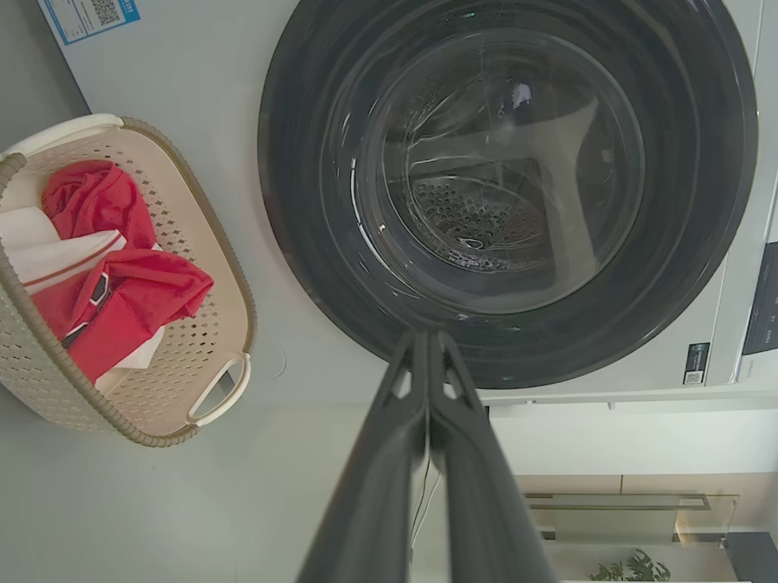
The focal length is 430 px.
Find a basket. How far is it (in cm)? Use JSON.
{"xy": [143, 405], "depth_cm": 44.6}
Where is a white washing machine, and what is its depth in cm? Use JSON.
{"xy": [435, 121], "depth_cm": 43.9}
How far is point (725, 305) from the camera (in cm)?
46.1
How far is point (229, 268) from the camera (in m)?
0.486
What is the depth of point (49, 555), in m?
0.404
